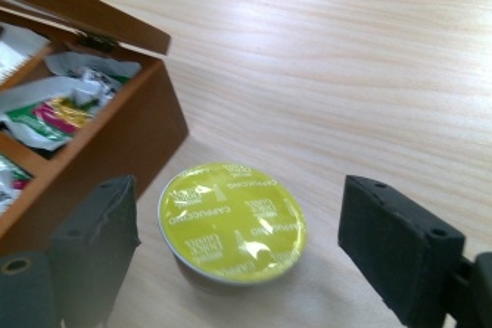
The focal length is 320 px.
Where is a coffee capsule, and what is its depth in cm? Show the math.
Location: (233, 221)
Opposite edges: (166, 190), (300, 257)
Apparent size = √((300 − 166)² + (257 − 190)²) = 150 px
True size ≈ 4.9 cm
Depth = focal length × true size ÷ apparent size = 320 × 4.9 ÷ 150 = 10.5 cm
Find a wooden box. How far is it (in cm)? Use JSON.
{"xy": [142, 124], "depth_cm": 14.4}
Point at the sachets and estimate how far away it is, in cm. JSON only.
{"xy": [49, 103], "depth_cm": 14.3}
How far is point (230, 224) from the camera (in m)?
0.097
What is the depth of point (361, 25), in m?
0.200
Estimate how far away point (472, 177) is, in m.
0.138
